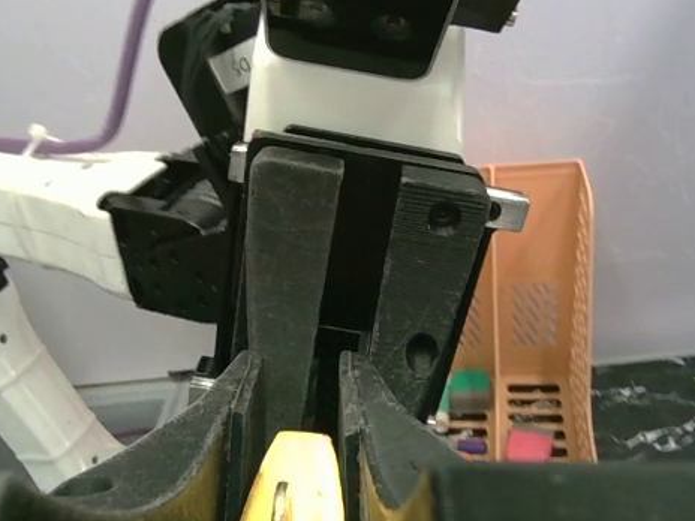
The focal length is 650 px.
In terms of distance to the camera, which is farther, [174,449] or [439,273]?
[439,273]

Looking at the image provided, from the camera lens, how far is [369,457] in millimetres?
85

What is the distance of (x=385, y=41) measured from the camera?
0.506ft

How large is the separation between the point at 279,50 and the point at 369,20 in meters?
0.026

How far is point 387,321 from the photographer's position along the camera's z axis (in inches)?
6.07

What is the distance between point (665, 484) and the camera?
3.3cm

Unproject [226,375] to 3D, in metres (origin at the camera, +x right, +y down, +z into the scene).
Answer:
(-0.023, 0.022, 0.124)

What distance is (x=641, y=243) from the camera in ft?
2.413

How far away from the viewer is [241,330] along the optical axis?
0.163 m

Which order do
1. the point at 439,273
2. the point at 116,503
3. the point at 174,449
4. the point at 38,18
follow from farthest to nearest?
the point at 38,18
the point at 439,273
the point at 174,449
the point at 116,503

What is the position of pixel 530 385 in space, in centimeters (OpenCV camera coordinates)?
(21.0, 14.3, 74.1)

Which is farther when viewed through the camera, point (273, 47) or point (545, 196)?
point (545, 196)

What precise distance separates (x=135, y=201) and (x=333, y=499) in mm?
220

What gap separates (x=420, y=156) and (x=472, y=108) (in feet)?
1.709

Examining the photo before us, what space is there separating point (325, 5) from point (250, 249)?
2.25 inches

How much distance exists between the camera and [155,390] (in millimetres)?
839

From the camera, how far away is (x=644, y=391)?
716 mm

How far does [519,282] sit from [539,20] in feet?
0.837

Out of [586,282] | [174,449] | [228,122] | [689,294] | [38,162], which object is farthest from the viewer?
[689,294]

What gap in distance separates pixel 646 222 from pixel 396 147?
25.17 inches

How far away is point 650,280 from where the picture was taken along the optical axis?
30.00 inches

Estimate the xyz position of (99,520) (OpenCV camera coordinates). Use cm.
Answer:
(-1.8, 1.9, 4.7)
